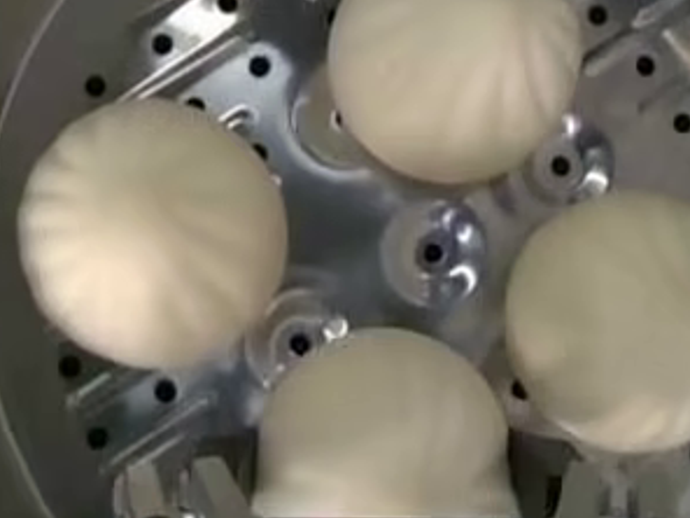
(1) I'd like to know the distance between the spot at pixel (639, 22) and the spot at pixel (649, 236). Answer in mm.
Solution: The direct distance between the spot at pixel (639, 22) and the spot at pixel (649, 236) works out to 86 mm.
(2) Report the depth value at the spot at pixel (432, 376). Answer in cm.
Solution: Looking through the camera, the spot at pixel (432, 376) is about 22 cm away.
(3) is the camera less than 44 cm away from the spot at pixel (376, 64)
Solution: yes
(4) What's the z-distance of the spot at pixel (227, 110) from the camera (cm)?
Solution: The camera sees the spot at pixel (227, 110) at a depth of 25 cm.
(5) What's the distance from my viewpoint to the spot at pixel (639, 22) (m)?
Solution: Along the camera's viewing axis, the spot at pixel (639, 22) is 0.25 m out.
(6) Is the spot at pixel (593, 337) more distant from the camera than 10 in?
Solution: no
